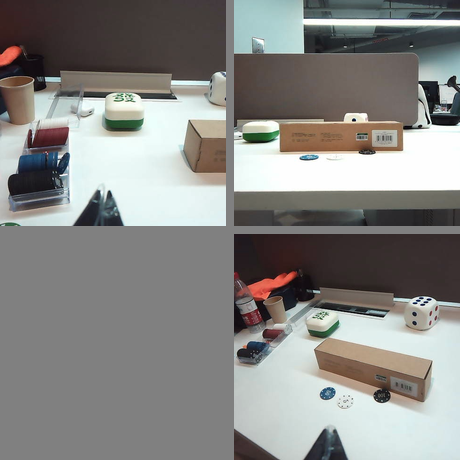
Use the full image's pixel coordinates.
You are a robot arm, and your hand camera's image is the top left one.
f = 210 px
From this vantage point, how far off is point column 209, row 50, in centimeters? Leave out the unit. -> 69.3
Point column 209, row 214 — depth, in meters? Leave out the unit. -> 0.279
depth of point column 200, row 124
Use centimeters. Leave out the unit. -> 36.6
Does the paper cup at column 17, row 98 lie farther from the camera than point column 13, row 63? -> No.
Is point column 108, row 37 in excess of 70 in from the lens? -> No.
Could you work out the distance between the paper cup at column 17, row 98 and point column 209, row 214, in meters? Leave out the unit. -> 0.407
